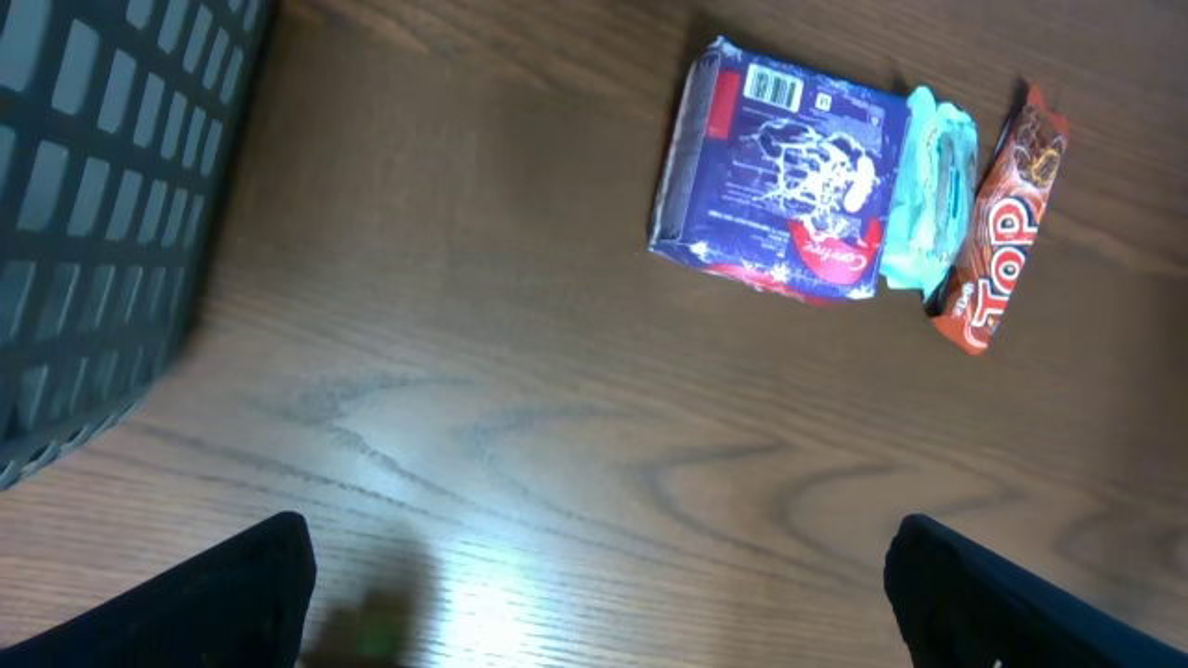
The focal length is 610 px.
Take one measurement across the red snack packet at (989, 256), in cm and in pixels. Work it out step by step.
Physical size ≈ 18.1 cm
Edges: (954, 342), (1050, 110)
Size in the image = √((1050 − 954)² + (342 − 110)²) = 251 px
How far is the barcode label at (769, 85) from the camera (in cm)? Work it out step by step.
Physical size ≈ 3.1 cm
Edges: (747, 79), (800, 95)
Size in the image = √((800 − 747)² + (95 − 79)²) = 55 px
Distance = focal length × physical size / size in the image = 610 × 3.1 / 55 = 34.4 cm
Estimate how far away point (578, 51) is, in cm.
36.5
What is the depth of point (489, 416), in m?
0.370
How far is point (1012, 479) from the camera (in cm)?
44.1
